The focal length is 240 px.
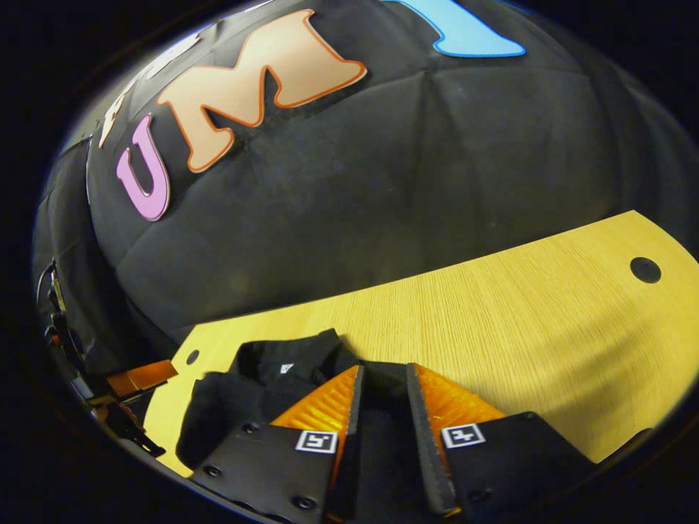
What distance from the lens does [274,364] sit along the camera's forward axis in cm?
30.6

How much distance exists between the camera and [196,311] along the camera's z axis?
58.8 cm

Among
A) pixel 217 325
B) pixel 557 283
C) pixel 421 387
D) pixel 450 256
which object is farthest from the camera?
pixel 217 325

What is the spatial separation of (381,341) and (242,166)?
14.91 inches

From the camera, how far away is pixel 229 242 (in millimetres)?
441

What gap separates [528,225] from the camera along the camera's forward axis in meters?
0.319

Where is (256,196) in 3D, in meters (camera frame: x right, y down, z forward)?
(-0.161, -0.130, 0.381)

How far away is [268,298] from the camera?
50.5cm

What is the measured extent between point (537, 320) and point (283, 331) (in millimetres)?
373

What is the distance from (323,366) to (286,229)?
10.70 inches

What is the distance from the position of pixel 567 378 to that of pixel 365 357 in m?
0.217

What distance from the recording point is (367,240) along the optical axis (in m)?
0.395

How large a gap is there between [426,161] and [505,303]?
0.797ft

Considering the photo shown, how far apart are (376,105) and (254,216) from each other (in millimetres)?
288

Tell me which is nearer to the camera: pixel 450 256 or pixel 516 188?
pixel 516 188

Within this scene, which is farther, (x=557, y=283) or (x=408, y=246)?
(x=408, y=246)

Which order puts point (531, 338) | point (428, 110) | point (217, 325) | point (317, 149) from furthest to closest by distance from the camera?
1. point (217, 325)
2. point (317, 149)
3. point (428, 110)
4. point (531, 338)

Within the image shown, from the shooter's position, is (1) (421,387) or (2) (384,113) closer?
(1) (421,387)

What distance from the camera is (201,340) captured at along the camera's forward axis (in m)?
0.497

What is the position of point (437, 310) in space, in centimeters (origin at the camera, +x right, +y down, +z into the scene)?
(10.7, 6.5, 27.2)

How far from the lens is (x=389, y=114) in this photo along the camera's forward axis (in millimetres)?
280

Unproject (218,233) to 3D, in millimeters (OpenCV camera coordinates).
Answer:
(-267, -72, 433)

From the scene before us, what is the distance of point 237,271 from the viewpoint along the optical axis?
478mm
